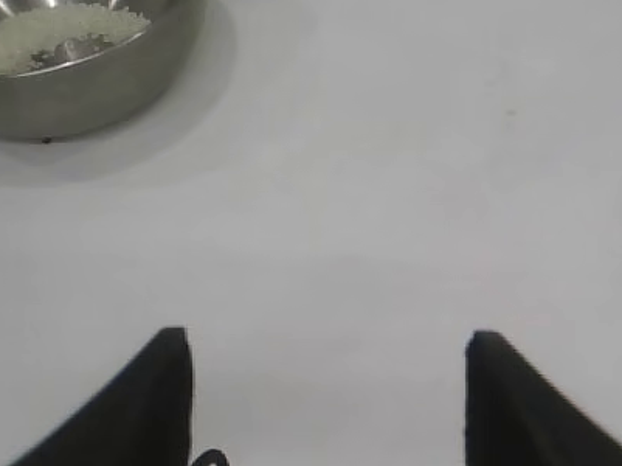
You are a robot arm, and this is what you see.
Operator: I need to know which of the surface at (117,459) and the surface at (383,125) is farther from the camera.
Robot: the surface at (383,125)
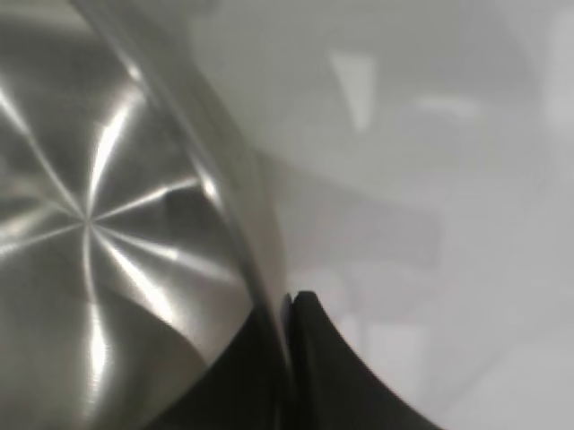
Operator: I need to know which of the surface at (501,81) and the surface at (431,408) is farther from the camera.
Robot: the surface at (431,408)
